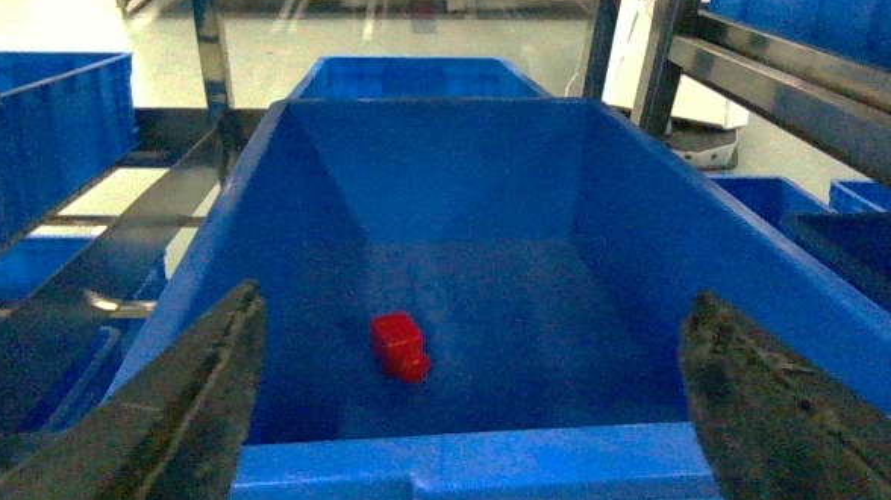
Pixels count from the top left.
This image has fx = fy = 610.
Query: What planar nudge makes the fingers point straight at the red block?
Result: 2.5 centimeters left, then 29.2 centimeters down
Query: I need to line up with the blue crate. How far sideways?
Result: 19.6 centimeters right
